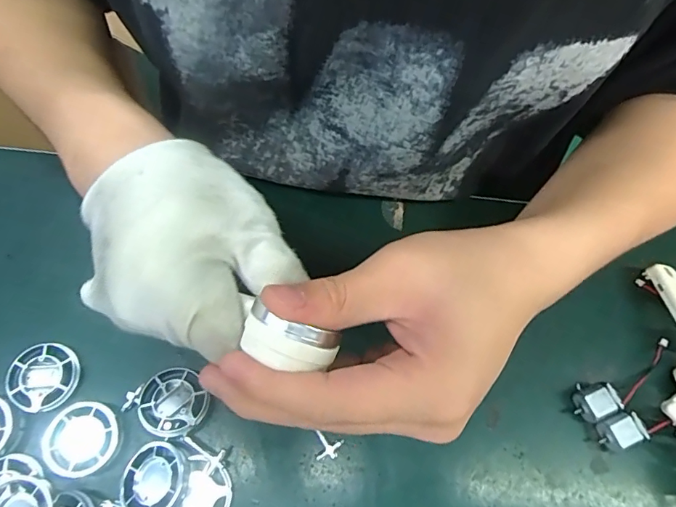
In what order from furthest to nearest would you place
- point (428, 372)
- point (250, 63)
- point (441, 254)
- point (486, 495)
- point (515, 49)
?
1. point (486, 495)
2. point (250, 63)
3. point (515, 49)
4. point (441, 254)
5. point (428, 372)

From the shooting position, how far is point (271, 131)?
0.973ft

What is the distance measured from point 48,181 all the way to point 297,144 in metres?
0.18

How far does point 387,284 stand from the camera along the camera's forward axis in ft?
0.58

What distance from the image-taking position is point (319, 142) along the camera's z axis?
0.29m

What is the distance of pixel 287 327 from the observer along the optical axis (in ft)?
0.59

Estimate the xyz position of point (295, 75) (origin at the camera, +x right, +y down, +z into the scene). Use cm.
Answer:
(-2.3, -9.5, 24.6)

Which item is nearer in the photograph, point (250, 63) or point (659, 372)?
point (250, 63)

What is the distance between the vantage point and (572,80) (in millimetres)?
235

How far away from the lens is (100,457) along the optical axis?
253mm

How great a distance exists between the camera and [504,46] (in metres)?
0.21

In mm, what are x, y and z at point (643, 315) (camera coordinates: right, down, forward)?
(212, 43, 328)

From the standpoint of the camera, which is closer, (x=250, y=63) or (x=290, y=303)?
(x=290, y=303)

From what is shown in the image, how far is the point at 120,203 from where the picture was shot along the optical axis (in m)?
0.19

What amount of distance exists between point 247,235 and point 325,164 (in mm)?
122

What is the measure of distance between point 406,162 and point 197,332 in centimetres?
16.3

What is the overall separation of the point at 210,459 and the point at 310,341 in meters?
0.12

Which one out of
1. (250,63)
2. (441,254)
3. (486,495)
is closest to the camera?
(441,254)

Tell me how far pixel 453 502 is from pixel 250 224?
0.676ft

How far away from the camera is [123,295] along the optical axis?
18.2 cm

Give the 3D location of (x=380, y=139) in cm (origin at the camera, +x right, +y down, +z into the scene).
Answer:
(2.5, -6.6, 27.1)

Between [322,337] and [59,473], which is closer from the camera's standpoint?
[322,337]

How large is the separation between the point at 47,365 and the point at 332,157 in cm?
21.3
